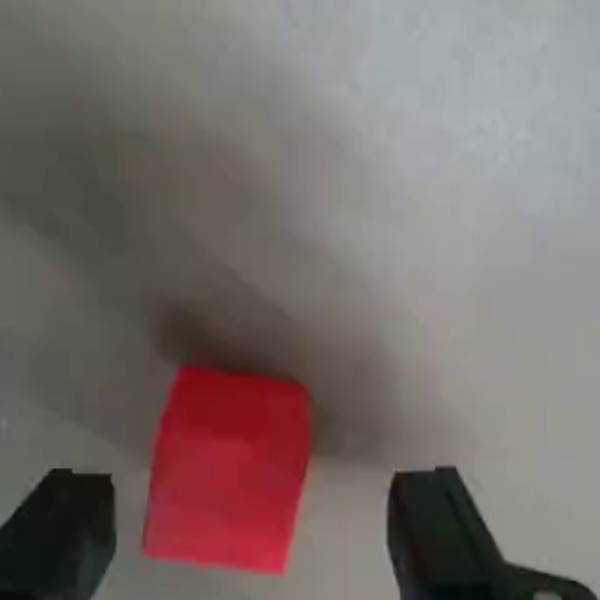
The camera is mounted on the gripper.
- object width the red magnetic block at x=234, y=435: 3 cm
